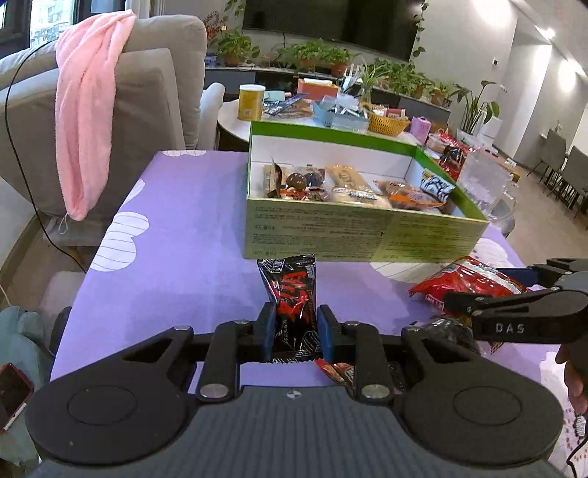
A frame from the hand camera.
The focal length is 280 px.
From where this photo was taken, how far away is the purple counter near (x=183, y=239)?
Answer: ~26.5 cm
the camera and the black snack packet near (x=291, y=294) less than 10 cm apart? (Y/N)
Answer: N
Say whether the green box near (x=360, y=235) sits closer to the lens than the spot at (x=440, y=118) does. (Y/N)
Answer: Y
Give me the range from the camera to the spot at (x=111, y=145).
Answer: ~36.9 cm
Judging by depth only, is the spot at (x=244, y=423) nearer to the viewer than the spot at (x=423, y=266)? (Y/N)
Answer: Y
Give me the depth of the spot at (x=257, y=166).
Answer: ~39.1 cm
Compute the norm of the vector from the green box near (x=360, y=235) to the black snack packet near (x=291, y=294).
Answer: ~13.3 cm
